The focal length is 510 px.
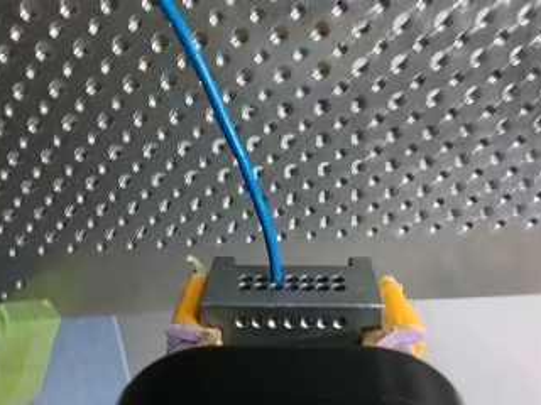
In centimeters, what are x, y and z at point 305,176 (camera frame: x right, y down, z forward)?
(2.1, -1.6, 30.5)

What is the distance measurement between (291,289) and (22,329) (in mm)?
343

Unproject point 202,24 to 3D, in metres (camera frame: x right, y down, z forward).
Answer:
(-0.034, -0.088, 0.255)

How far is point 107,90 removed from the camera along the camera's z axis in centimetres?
27.7

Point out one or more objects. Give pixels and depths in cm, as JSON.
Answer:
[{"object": "connector", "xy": [289, 292], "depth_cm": 12.0}, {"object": "table", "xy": [474, 127], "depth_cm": 28.4}]

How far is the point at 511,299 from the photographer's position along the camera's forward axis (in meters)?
0.366

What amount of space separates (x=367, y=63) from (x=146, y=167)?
0.140 metres

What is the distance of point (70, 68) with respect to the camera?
0.274m

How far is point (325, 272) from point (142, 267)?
0.252 metres

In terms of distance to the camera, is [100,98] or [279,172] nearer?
[100,98]

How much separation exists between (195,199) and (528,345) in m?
0.288

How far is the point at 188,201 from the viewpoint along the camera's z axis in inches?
12.56

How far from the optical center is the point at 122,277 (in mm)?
360

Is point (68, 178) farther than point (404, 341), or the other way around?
point (68, 178)

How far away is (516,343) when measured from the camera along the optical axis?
39.7cm

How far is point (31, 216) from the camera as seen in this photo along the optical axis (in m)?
0.330

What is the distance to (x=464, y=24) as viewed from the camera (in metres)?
0.250
